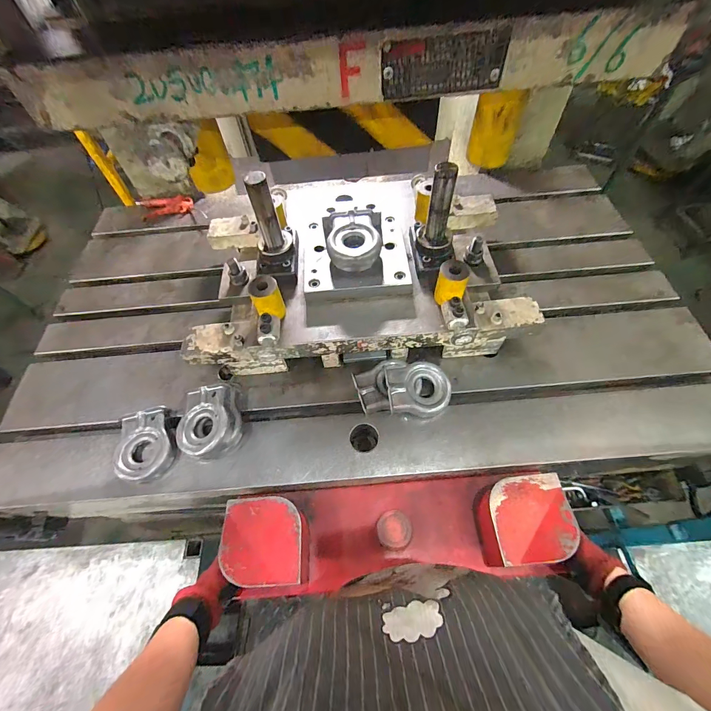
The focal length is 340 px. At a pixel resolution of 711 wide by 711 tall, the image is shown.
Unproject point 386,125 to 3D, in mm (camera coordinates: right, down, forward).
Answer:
(36, -262, 390)

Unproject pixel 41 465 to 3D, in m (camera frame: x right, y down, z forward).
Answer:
(-0.554, 0.194, 0.606)

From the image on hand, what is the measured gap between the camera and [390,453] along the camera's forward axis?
1.995ft

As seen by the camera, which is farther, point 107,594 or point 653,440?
point 107,594

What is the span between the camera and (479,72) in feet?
0.917

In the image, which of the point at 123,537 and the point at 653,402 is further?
the point at 123,537

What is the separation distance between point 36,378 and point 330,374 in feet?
1.947

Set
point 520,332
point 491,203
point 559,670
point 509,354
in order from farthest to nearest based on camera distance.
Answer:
point 491,203 > point 509,354 > point 520,332 > point 559,670

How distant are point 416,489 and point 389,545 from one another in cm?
10.4

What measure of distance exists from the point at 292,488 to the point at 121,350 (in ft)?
1.591

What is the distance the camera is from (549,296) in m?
0.749

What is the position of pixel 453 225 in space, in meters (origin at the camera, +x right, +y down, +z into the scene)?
(0.224, -0.298, 0.785)

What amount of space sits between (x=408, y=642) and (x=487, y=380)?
49.7 centimetres

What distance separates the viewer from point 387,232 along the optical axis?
0.700 metres

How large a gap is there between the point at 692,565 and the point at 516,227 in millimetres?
934

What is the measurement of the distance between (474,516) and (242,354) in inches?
19.65

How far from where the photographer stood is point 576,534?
493mm

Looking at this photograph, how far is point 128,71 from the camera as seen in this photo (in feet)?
0.869

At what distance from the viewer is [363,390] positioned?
2.022ft

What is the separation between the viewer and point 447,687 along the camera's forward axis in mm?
210

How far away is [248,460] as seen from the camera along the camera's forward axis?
60.8cm

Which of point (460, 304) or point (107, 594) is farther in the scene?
point (107, 594)

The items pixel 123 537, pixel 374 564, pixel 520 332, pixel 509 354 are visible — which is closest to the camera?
pixel 374 564
